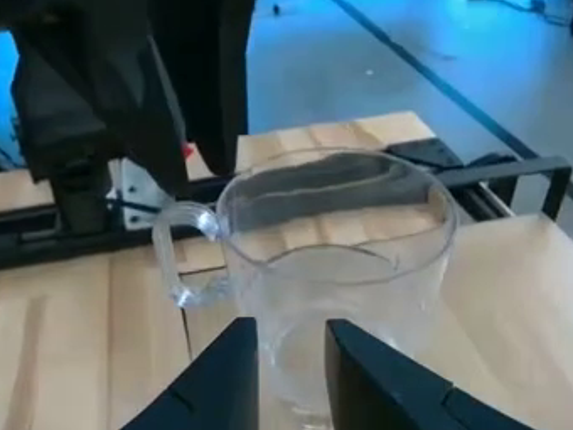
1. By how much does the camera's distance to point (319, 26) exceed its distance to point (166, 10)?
3.580 meters more distance.
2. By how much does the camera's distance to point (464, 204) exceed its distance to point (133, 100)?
0.399 meters more distance.
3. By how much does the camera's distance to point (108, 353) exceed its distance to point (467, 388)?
0.201 meters more distance.
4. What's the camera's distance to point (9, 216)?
Roughly 0.530 meters from the viewpoint.
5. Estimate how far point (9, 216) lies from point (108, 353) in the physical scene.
0.210 meters
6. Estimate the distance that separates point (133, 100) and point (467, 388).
It's about 0.161 meters.
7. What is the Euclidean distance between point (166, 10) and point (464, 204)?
0.435 meters
